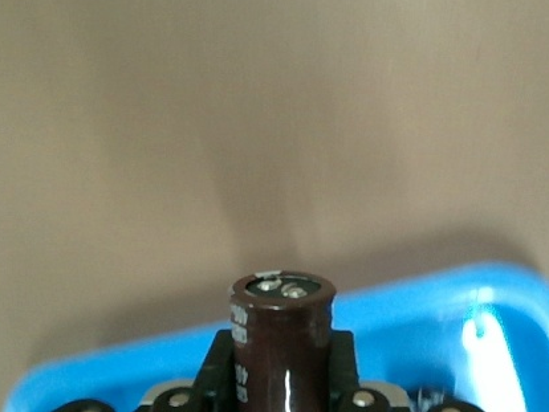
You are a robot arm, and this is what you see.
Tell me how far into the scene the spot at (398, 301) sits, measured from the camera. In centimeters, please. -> Somewhere near 20.4 cm.
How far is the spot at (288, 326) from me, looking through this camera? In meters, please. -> I'd estimate 0.133 m.
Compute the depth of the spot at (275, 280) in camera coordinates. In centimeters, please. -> 15.4 cm or so.
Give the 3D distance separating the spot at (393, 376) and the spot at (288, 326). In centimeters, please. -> The distance is about 12.7 cm.
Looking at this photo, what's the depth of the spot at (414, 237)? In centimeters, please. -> It's roughly 23.4 cm from the lens.
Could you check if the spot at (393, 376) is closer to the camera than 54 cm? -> yes
